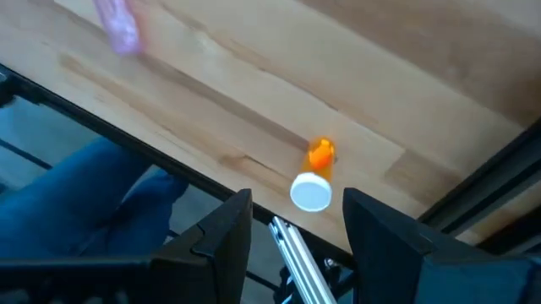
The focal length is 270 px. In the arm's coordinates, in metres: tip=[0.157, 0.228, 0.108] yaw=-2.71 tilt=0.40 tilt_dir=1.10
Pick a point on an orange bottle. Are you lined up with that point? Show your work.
Orange bottle: at (310, 192)
Going straight down, the gripper lands at: (339, 92)
Gap right in the image ≈ -0.005 m
Gap up in the image ≈ -0.051 m
Image right, in the arm's axes = (cos(yaw), sin(yaw)) = (cos(-2.71), sin(-2.71)) = (-0.908, -0.418)
Image up, in the arm's axes = (-sin(yaw), cos(yaw)) = (0.418, -0.908)
Move = gap right * image right + gap up * image up = -0.005 * (-0.908, -0.418) + (-0.051) * (0.418, -0.908) = (-0.017, 0.048) m
Target = tip + move = (0.157, 0.228) + (-0.017, 0.048) = (0.140, 0.276) m
Distance to move = sqrt((-0.017)^2 + 0.048^2) = 0.051 m
Lined up (within 0.02 m)? 0.051 >= 0.02, so no
